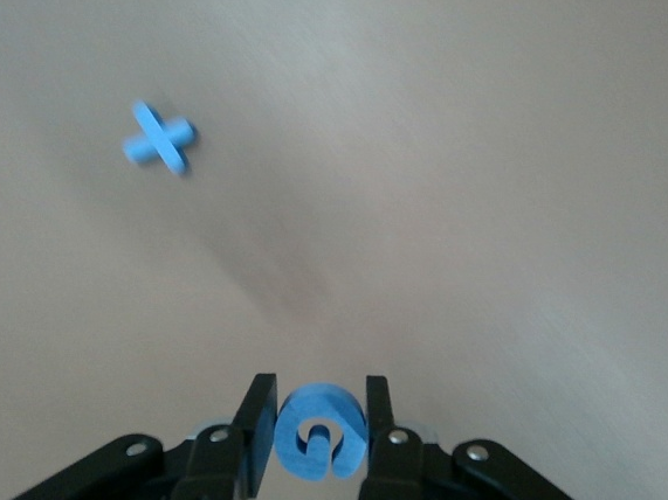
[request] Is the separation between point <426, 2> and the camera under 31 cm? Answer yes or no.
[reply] Yes.
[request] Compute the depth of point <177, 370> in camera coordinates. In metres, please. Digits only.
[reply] 0.248
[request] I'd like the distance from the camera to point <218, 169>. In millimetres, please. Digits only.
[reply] 232
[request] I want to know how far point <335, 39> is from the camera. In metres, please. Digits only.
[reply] 0.217
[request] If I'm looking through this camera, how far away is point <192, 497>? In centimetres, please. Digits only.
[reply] 8.9
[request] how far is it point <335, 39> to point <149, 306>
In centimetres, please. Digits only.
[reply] 16.8
